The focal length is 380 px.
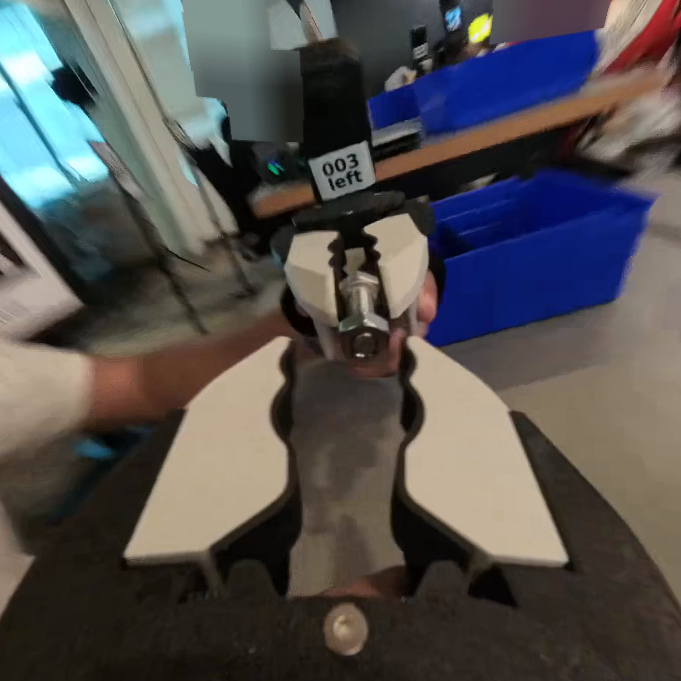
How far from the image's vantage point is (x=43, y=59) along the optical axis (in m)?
3.801

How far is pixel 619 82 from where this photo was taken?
66.7 cm

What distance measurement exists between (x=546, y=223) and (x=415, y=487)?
1.787 feet

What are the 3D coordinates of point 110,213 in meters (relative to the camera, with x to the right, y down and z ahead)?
(-2.366, -1.287, 4.078)

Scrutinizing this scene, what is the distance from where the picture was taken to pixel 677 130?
1014 millimetres

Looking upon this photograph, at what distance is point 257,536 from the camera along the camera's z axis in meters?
0.065

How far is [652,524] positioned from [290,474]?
251 millimetres

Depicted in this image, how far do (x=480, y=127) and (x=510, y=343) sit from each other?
19.98 inches

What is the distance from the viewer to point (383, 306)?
15.5 cm

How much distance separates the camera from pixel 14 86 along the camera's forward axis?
3.748 m

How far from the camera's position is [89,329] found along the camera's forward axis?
10.755ft

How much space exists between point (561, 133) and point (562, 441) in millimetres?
681

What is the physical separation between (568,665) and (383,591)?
205 mm

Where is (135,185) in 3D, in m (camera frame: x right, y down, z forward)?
(-1.019, -0.757, 1.972)

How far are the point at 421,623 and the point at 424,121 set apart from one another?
1.009 m

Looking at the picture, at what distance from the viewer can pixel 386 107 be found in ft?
4.777

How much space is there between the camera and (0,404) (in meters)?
0.366

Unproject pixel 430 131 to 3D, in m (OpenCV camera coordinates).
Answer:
(0.203, -0.455, 0.866)
